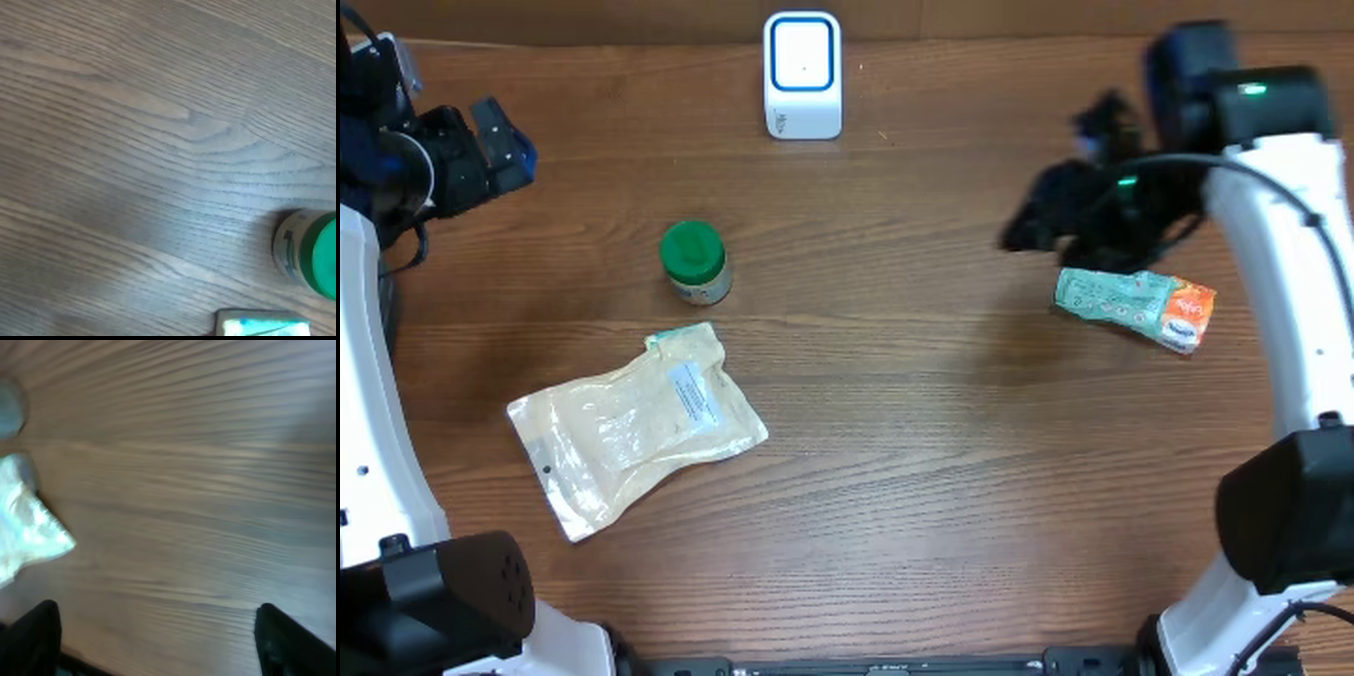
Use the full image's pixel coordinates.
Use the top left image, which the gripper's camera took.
Estimate the real-world distance between the surface at (x=17, y=123) and the surface at (x=67, y=159). Roughly is fine.
Around 5 cm.

Let me know whether the surface at (x=17, y=123) is farther from the camera than 88 cm.
No.

Find the distance between the surface at (x=264, y=78) and the surface at (x=166, y=57). Roughly is fine.
Just about 9 cm.

